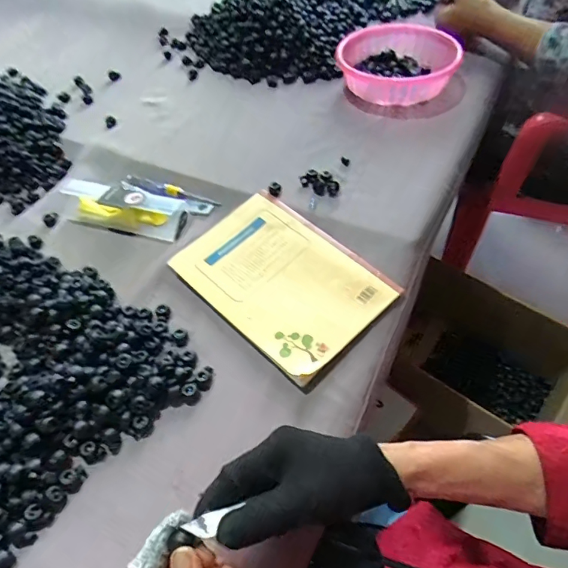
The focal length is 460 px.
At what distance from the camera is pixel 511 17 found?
676 mm

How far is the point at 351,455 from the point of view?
0.324m

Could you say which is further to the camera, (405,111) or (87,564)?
(405,111)

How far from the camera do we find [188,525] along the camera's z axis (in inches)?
11.60

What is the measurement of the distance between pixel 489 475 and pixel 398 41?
0.661 metres

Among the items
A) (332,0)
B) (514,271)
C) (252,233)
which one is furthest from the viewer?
(514,271)

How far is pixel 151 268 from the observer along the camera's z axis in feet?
1.694

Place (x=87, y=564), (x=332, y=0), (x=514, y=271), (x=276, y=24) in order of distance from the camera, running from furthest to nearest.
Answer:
(x=514, y=271)
(x=332, y=0)
(x=276, y=24)
(x=87, y=564)

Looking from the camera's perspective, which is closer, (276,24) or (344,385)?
(344,385)

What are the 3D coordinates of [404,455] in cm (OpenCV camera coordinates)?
(8.3, 11.9, 32.3)

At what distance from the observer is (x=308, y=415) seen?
0.399 meters

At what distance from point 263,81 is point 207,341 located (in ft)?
1.528

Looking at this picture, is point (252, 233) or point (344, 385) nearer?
point (344, 385)

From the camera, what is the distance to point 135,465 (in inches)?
15.01

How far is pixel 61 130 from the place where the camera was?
680 mm

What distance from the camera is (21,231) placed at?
566mm

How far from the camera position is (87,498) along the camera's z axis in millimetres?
367

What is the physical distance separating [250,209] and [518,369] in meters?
0.686

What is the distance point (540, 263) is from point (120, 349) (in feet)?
3.338

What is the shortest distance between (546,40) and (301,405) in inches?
24.48

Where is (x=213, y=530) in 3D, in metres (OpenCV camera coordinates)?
(-0.044, 0.154, 0.290)

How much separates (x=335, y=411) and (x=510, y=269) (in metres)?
0.882

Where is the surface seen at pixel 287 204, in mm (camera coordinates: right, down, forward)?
(5, -93, 547)
